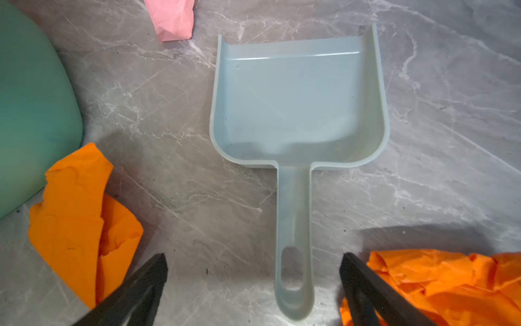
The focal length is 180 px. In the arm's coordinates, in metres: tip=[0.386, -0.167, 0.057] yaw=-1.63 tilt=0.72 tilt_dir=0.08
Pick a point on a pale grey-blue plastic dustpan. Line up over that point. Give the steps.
Pale grey-blue plastic dustpan: pixel (299, 117)
Where the gripper would land: (259, 247)
Error right in the image: about 0.035 m
Error up in the image: about 0.093 m
Image right, in the arm's axes = (cos(yaw), sin(yaw)) = (cos(-1.63), sin(-1.63)) = (-0.059, -0.998)
Image up, in the arm's axes = (-sin(yaw), cos(yaw)) = (0.998, -0.059)
Move = error right * image right + error up * image up = 0.035 * (-0.059, -0.998) + 0.093 * (0.998, -0.059) = (0.091, -0.040) m
Goal = tip + move = (0.386, -0.167) + (0.091, -0.040) = (0.477, -0.207) m
Distance to move = sqrt(0.091^2 + (-0.040)^2) = 0.099 m
Lined up to begin with (within 0.02 m)? 0.099 >= 0.02, so no
